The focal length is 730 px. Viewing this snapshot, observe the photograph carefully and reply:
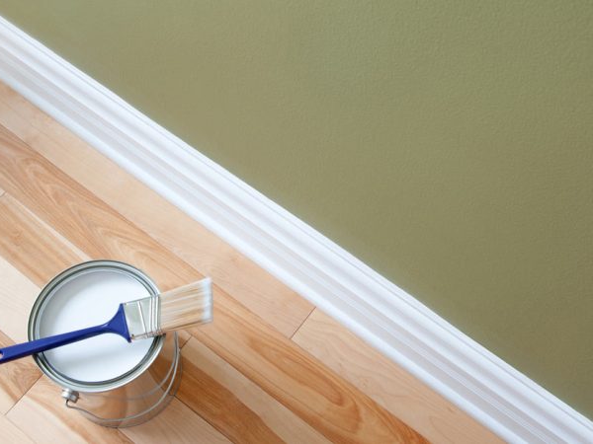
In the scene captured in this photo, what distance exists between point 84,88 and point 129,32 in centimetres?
27

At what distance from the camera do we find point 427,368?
3.89 ft

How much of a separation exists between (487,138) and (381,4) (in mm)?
173

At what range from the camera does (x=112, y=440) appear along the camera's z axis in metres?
1.14

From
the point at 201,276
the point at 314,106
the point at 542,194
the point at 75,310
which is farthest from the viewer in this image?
the point at 201,276

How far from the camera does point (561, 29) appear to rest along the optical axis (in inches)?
23.4

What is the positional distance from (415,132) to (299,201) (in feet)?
1.11

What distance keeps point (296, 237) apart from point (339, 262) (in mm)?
80

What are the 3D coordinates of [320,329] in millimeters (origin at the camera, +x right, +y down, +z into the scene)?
(41, 181, 1230)

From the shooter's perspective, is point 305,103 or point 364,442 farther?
point 364,442

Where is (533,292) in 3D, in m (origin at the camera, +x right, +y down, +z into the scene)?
(0.29, 0.09, 0.89)

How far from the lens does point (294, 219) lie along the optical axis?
1156 millimetres

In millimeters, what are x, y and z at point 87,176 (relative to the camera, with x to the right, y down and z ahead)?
(-381, -84, 1332)

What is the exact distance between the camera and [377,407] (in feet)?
3.86

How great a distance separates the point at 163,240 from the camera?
1.29m

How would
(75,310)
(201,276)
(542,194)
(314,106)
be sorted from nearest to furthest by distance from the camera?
(542,194)
(314,106)
(75,310)
(201,276)

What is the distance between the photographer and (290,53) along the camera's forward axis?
839 mm

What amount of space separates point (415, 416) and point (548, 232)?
1.62 feet

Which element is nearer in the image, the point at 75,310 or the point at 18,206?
the point at 75,310

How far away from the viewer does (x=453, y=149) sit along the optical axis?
785mm

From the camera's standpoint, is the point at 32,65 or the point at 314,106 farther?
the point at 32,65

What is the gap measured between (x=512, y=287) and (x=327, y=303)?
39cm

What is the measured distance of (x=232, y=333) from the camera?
1219 mm
